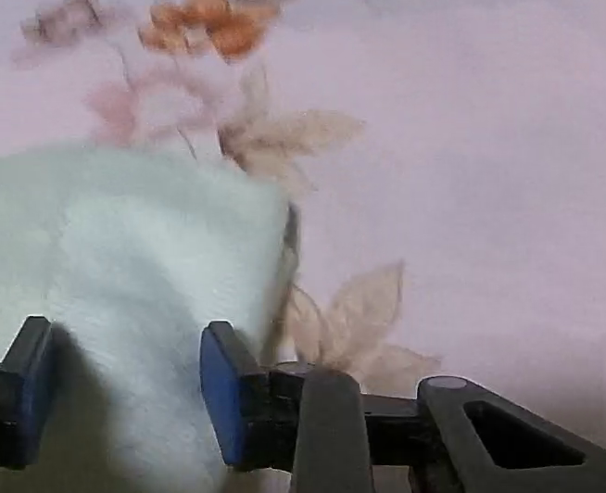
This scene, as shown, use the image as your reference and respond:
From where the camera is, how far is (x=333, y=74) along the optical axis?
235 mm

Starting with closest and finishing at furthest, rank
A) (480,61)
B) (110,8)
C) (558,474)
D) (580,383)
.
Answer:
(558,474) → (580,383) → (480,61) → (110,8)

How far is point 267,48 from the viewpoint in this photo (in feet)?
0.80

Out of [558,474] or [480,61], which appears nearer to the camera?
[558,474]

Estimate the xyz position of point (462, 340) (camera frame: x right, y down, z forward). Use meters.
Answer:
(0.040, 0.023, 0.168)

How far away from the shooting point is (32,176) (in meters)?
0.18

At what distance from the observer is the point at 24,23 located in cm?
27.3

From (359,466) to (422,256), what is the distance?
0.11 meters

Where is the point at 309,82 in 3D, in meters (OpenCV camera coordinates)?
(0.003, -0.056, 0.233)

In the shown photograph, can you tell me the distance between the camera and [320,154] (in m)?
0.21

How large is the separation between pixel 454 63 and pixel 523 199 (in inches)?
2.52

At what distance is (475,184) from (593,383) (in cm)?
6.9

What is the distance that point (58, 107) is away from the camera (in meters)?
0.23

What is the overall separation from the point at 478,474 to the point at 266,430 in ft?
0.12

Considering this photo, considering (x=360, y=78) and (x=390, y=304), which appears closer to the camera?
(x=390, y=304)

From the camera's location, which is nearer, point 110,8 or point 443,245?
point 443,245

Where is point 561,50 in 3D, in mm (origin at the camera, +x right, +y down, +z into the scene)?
(97, -66, 232)

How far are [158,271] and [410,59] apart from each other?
0.13 m

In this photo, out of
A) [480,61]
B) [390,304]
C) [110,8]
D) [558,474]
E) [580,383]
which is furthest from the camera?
[110,8]

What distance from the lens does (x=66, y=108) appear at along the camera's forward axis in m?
0.23

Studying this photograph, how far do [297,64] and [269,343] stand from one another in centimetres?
11.4

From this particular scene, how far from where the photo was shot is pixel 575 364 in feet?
0.53

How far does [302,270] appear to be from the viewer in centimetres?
18.7
